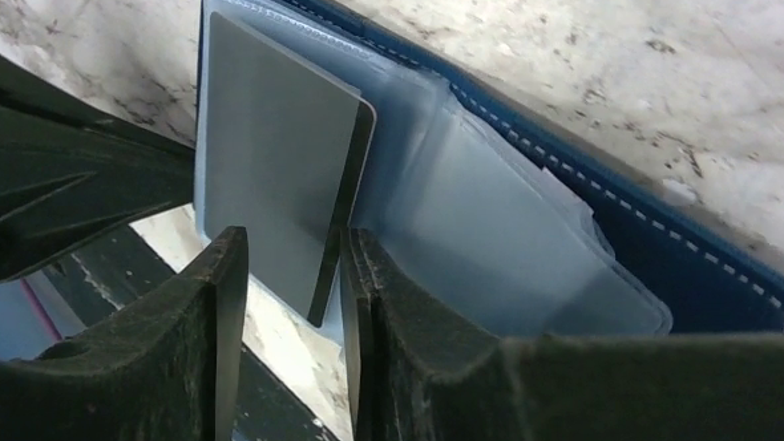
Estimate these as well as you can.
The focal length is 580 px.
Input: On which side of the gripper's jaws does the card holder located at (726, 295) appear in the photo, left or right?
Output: right
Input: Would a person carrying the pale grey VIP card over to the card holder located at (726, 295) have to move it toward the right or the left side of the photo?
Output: right
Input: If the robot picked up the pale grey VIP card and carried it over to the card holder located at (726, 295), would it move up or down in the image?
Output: down
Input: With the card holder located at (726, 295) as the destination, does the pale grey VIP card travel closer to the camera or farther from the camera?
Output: closer
